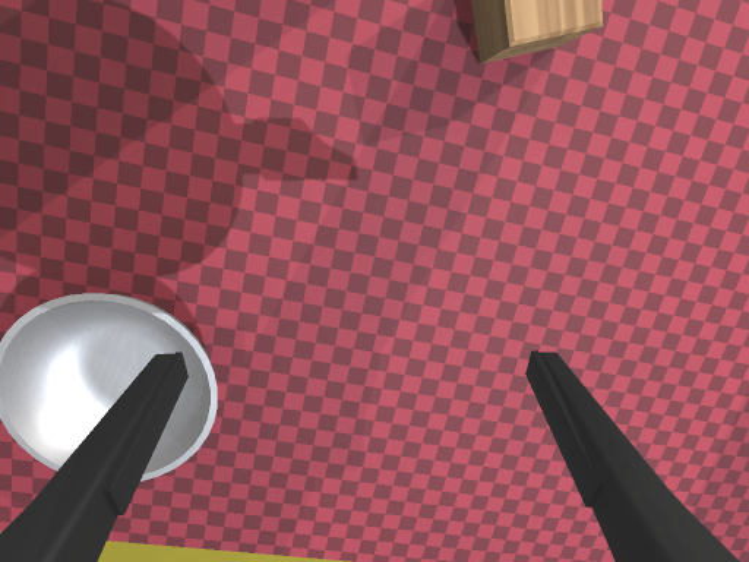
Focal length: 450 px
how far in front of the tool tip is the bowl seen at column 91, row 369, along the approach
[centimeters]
Approx. 7.9 centimeters.
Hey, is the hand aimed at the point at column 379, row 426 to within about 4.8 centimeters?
No.
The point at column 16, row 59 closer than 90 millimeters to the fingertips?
No.
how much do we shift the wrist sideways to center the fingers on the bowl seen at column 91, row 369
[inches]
Probably 4.9 inches to the left.
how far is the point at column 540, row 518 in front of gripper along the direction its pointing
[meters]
Looks like 0.069 meters.
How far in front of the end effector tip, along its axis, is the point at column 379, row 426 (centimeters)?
Roughly 8.1 centimeters.
